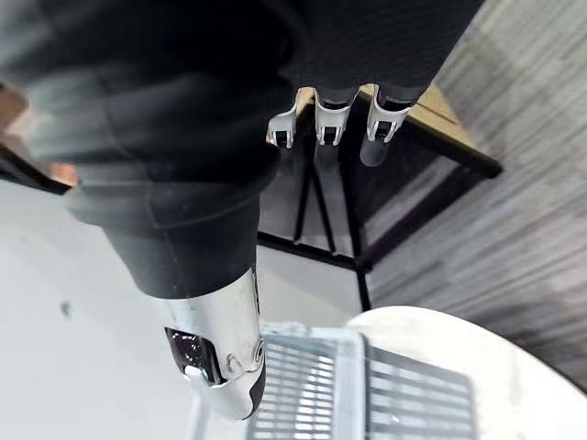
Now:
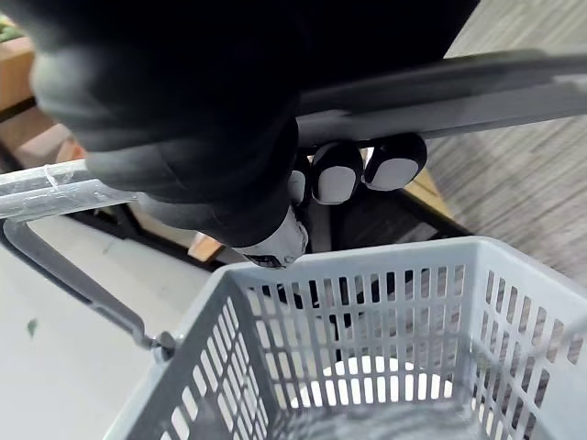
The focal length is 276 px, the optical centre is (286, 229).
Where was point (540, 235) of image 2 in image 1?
[575, 155]
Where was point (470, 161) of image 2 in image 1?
[491, 79]
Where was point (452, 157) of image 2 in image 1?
[470, 76]
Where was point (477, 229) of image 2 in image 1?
[503, 156]
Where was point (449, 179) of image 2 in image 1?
[469, 101]
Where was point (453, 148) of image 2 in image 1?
[471, 64]
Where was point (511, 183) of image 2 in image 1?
[540, 99]
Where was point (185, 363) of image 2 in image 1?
hidden
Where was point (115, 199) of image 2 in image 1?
moved
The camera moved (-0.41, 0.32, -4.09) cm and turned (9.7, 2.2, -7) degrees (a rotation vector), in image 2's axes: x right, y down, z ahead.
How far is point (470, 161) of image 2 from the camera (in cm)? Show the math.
Same point in image 1: (491, 79)
Lens distortion: small
Corrected for the turn = (491, 79) rotated by (-9.7, -2.2, 7) degrees = (475, 160)
Disparity in x = 475 - 470 = 5 px, too small to triangulate
Depth by eye ~ 97.8 cm
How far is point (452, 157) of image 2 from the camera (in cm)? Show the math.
Same point in image 1: (470, 76)
Lens distortion: small
Corrected for the turn = (470, 76) rotated by (-9.7, -2.2, 7) degrees = (456, 155)
Disparity in x = 456 - 452 = 4 px, too small to triangulate
Depth by eye ~ 106.3 cm
